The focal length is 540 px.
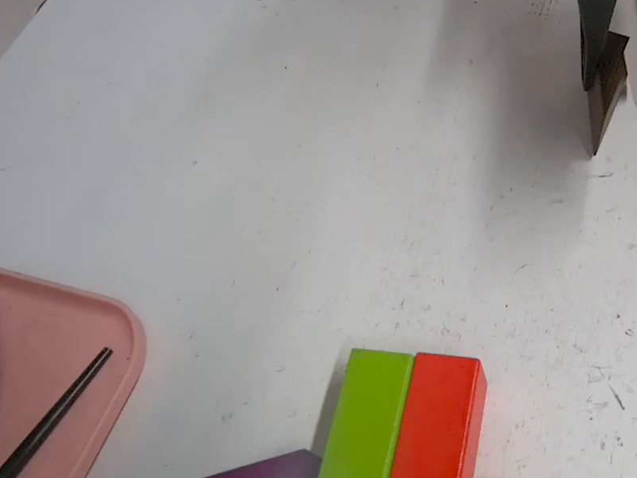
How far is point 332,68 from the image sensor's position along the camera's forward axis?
0.40 metres

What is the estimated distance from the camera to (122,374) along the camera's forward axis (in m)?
0.32

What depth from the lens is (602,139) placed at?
0.896ft

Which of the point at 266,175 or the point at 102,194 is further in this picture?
the point at 102,194

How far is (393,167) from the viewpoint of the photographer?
1.086ft

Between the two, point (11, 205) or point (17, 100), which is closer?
point (11, 205)

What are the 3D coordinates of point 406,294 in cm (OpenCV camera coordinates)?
(4.6, 2.7, 28.2)

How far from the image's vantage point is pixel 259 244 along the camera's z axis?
33.8 cm

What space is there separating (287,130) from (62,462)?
0.21 meters

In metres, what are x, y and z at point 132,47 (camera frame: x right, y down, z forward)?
(-0.127, -0.130, 0.484)

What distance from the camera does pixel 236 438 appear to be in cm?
27.8

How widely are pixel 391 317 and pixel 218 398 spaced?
0.10 meters

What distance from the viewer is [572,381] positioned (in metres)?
0.22

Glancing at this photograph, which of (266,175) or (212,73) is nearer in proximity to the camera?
(266,175)

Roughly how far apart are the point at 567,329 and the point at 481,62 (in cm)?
18.7

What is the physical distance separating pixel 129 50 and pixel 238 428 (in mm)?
311

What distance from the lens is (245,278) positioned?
32.8 cm

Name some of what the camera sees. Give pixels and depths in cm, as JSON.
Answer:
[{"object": "green brick", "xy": [364, 426], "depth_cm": 22.3}, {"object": "dark brown wedge", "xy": [603, 103], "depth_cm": 26.8}]
